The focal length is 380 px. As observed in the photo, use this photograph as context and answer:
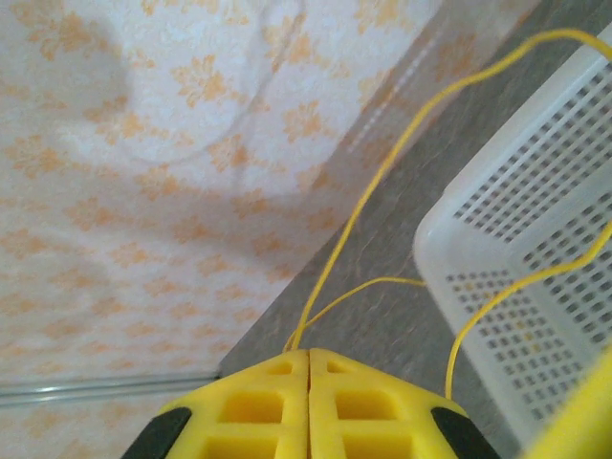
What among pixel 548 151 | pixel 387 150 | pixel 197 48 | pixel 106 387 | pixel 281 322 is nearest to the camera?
pixel 548 151

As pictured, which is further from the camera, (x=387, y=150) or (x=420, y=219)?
(x=387, y=150)

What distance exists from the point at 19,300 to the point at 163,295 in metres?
0.197

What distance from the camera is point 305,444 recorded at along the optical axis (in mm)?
55

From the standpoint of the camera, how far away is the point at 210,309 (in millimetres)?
699

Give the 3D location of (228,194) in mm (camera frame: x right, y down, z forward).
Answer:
(-108, -42, 493)

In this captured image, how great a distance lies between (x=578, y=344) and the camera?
31.1 cm

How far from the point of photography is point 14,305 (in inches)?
21.23

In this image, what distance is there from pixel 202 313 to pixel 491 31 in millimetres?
625

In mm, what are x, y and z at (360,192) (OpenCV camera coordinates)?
(75, -50, 560)

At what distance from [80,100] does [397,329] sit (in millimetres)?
433

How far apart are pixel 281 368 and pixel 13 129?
1.334 ft

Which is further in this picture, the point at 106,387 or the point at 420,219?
the point at 106,387

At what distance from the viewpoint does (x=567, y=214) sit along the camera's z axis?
0.333 m

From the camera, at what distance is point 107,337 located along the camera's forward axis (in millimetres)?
672

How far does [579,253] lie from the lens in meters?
0.322

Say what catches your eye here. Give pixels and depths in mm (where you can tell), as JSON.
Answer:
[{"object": "cable", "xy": [363, 199]}, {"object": "basket", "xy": [536, 286], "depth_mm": 344}]

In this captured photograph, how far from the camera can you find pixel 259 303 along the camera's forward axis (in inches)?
28.77
